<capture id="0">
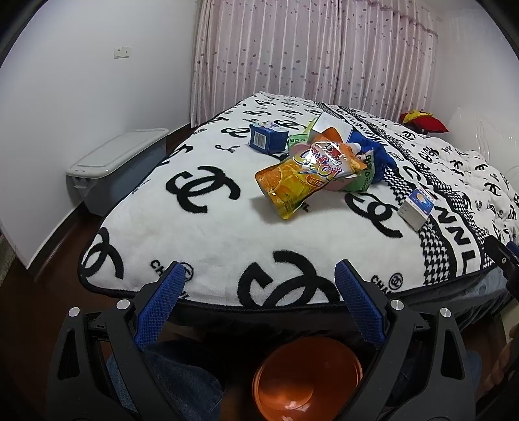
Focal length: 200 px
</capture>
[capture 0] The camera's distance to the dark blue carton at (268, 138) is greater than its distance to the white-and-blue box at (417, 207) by 12.0 cm.
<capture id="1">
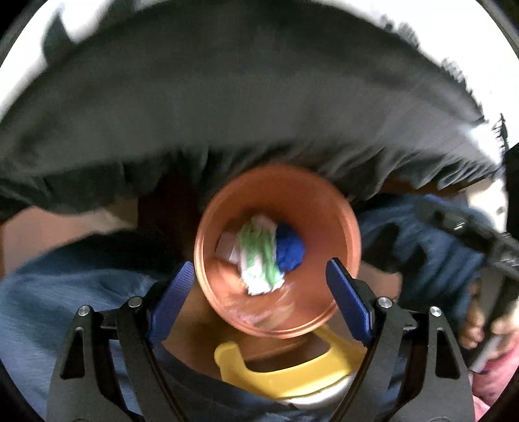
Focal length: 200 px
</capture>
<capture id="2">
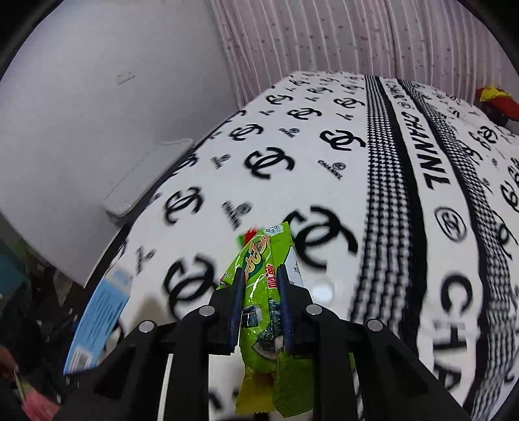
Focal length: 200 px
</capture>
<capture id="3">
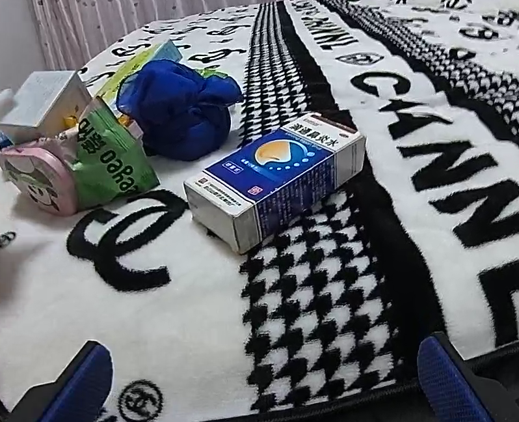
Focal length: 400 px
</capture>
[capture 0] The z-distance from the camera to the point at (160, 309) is 7.8 cm.
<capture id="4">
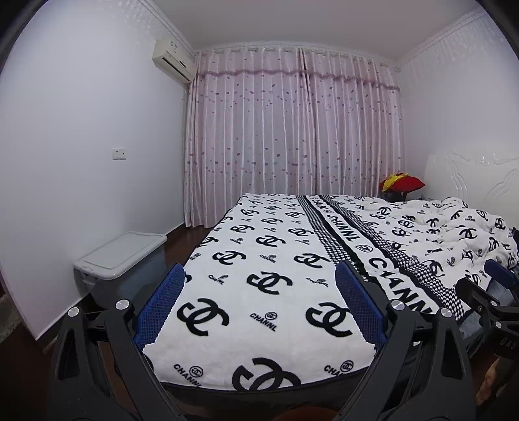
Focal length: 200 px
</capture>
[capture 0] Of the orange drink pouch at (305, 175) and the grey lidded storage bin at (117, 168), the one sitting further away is the grey lidded storage bin.
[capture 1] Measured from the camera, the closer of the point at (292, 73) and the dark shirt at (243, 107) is the point at (292, 73).
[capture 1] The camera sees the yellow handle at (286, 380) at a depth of 24.1 cm.
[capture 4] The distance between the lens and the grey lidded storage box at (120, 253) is 103.9 cm.
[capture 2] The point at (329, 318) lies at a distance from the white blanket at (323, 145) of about 42.5 cm.
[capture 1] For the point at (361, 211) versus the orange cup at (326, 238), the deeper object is the point at (361, 211).
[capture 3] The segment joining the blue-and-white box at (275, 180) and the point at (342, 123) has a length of 13.8 cm.
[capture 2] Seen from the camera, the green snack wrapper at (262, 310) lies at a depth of 10.3 cm.
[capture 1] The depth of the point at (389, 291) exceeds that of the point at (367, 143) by 36.2 cm.
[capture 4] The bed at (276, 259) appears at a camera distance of 64.1 cm.
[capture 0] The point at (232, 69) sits 194.7 cm from the camera.
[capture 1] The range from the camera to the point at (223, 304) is 22.7 cm.
